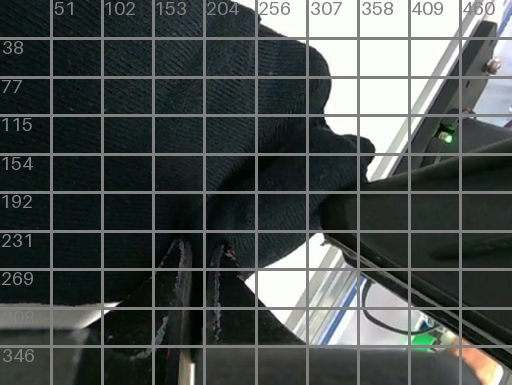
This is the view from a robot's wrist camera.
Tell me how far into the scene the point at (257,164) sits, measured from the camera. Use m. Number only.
0.154
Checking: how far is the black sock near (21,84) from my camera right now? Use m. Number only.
0.089
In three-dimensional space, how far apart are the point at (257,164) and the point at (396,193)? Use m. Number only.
0.044
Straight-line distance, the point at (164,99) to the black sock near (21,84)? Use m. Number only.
0.037
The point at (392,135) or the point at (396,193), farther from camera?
point at (392,135)
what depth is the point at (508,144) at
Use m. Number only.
0.122
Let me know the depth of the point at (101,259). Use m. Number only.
0.122
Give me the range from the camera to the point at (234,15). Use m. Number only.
0.127
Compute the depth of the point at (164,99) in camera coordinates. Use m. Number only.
0.118
